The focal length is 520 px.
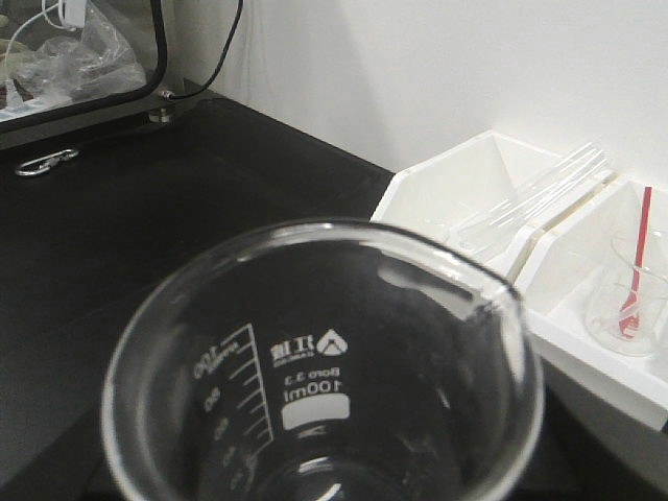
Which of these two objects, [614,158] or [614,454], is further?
[614,158]

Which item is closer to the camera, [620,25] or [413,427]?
[413,427]

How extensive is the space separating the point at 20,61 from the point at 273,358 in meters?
0.848

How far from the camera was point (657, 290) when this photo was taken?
0.516 meters

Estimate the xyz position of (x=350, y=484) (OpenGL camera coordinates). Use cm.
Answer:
(0.4, -5.4, -11.1)

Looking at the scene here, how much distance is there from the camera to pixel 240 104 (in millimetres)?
1028

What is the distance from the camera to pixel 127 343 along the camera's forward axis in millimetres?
88

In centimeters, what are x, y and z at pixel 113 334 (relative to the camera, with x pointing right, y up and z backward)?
(-21.4, -9.8, -50.6)

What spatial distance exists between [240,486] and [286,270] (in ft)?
0.148

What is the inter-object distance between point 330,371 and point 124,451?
46mm

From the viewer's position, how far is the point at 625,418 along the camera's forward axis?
8.0 centimetres

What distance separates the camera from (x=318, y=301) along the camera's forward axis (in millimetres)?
106

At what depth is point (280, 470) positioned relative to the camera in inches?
4.42

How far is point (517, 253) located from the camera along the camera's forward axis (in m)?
0.465

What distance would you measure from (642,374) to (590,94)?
0.998ft

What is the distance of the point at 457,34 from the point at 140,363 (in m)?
0.640

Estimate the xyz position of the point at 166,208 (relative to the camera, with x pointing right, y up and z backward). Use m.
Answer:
(-0.226, 0.035, -0.701)

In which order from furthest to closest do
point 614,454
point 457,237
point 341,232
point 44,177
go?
point 44,177 → point 457,237 → point 341,232 → point 614,454

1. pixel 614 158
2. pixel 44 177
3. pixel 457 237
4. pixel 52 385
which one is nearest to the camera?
pixel 52 385

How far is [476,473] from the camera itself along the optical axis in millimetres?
84

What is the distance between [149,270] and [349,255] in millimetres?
529

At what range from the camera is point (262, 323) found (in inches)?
4.09

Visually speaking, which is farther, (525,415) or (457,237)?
(457,237)
